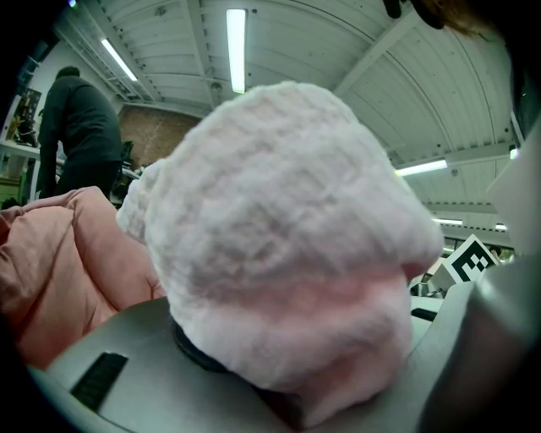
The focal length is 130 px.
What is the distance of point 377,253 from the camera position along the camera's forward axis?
55 mm

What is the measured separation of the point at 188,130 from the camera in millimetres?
2301

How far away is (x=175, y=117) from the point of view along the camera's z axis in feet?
7.192

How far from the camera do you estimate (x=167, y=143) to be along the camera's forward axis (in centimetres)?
221.1

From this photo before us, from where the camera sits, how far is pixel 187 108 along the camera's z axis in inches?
84.32

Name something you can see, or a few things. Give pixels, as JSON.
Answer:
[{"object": "cloth", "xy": [280, 254]}]

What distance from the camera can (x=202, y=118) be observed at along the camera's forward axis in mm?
2294

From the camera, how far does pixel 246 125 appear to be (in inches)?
2.45
